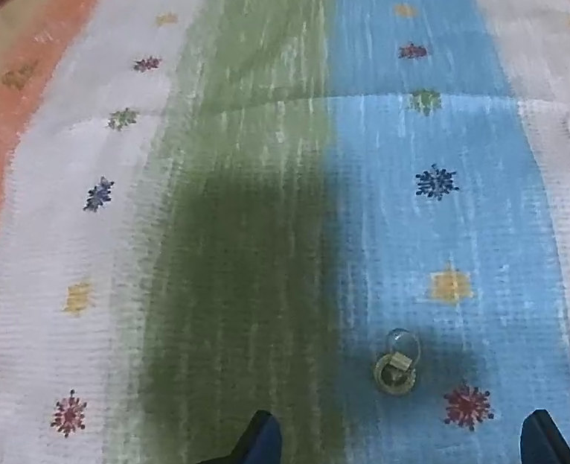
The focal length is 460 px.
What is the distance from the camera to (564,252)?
201 millimetres

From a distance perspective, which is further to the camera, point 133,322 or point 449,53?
point 449,53

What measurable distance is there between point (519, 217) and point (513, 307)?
51mm

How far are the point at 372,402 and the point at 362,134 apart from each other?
0.481 feet

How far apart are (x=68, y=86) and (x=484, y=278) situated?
31.6 centimetres

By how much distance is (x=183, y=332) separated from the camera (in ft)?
0.668

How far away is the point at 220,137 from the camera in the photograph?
0.263m

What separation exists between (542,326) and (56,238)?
262 millimetres

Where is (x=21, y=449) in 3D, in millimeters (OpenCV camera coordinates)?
(-140, 97, 184)

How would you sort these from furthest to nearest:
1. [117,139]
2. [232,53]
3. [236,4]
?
1. [236,4]
2. [232,53]
3. [117,139]

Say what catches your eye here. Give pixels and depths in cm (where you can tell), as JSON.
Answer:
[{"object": "gold ring", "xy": [385, 369]}, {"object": "cloth", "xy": [257, 129], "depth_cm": 26.3}]

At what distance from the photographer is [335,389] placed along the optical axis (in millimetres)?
185

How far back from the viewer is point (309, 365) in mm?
191

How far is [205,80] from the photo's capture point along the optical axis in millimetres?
291

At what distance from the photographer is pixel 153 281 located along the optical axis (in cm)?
21.8

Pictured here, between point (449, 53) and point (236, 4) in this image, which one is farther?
point (236, 4)

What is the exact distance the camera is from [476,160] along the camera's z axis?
235 mm

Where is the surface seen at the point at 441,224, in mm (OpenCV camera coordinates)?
(78, -5, 220)
